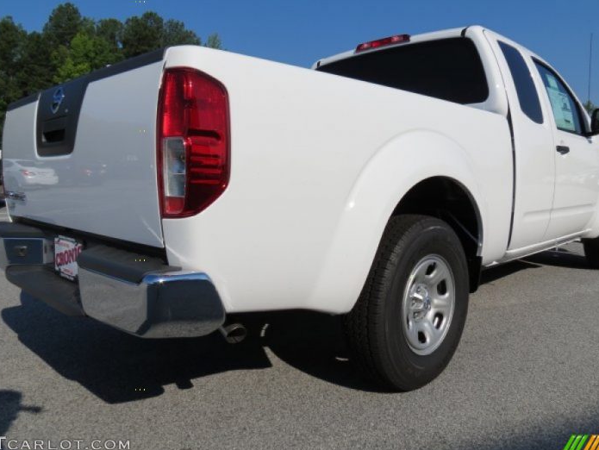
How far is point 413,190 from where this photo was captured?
9.06 ft

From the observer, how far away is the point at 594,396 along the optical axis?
2.61 meters

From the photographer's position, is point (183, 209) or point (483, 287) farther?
point (483, 287)

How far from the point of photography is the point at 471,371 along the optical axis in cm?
289

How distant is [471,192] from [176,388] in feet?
6.03

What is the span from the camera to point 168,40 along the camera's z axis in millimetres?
49082

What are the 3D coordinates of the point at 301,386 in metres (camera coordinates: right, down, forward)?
(0.01, 0.82, 2.74)

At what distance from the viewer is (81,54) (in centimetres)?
4666

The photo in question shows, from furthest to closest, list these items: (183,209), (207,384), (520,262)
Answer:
(520,262)
(207,384)
(183,209)

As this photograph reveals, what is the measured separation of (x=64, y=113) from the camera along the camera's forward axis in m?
2.51

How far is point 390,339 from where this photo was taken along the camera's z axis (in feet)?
7.93

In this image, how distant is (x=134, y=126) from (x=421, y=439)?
1.69m

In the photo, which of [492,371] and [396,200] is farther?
[492,371]

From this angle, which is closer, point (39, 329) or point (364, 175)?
point (364, 175)

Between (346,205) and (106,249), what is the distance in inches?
40.2

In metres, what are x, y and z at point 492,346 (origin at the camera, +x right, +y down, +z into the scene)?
(1.17, 0.74, 3.26)

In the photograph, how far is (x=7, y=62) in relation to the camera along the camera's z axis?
49.8m

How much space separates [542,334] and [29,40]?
5652 cm

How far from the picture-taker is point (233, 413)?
8.09 ft

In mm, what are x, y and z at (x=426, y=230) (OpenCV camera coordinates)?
(611, 27, 2597)

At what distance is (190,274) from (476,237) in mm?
1864

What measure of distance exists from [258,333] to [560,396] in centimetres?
151

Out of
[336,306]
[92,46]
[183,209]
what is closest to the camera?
[183,209]
